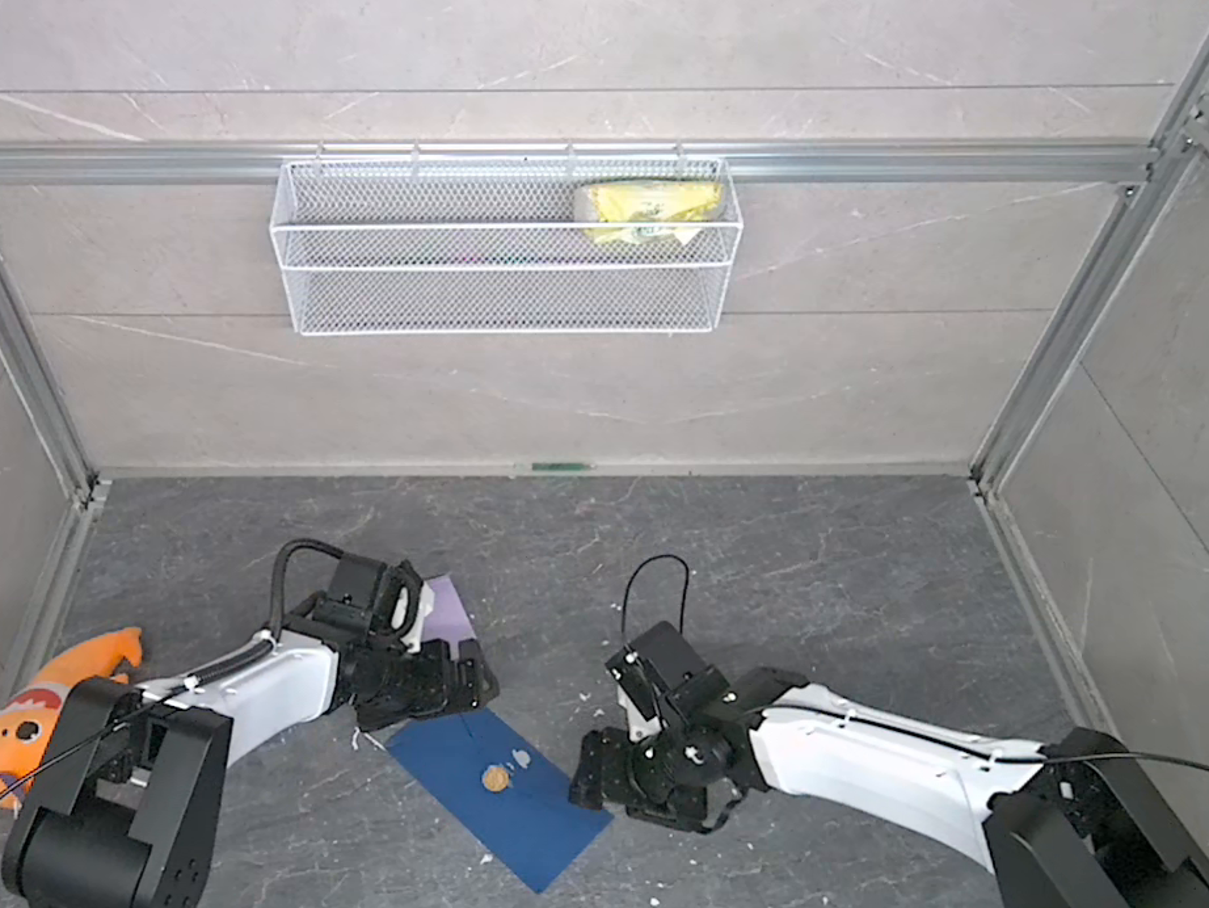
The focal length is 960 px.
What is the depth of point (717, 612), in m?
1.10
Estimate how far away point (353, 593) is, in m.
0.80
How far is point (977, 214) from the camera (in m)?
1.00
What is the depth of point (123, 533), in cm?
117.8
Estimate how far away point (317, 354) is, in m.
1.14
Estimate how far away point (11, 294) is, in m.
1.05
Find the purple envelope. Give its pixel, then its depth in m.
(449, 619), 1.098 m
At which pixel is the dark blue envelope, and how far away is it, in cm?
(505, 791), 94.8 cm
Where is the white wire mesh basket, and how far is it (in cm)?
(421, 260), 89.7 cm
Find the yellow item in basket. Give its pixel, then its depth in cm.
(624, 213), 85.9 cm
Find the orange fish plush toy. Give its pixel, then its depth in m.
(24, 727), 0.892 m
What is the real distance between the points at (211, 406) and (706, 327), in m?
0.61
